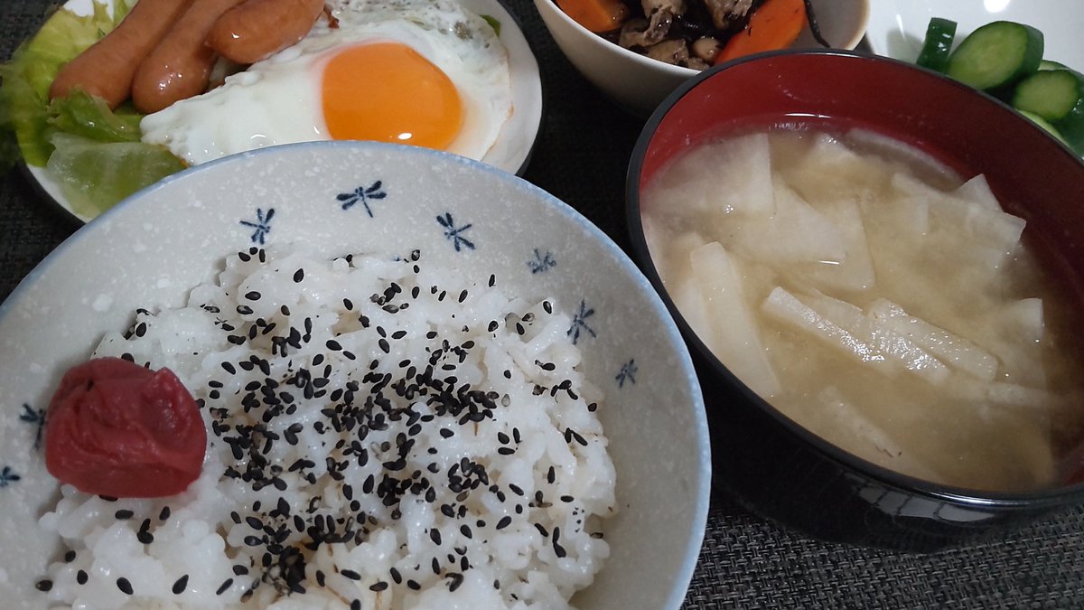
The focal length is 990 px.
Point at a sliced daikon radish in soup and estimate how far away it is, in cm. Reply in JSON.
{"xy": [732, 319], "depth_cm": 20.8}
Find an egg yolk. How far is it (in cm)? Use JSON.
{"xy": [389, 97], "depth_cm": 26.8}
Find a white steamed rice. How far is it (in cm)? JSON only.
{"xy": [357, 448], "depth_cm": 18.2}
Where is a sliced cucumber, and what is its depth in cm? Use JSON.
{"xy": [996, 54], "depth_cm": 29.1}
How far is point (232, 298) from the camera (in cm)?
19.9
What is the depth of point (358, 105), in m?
0.27
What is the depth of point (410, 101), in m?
0.27
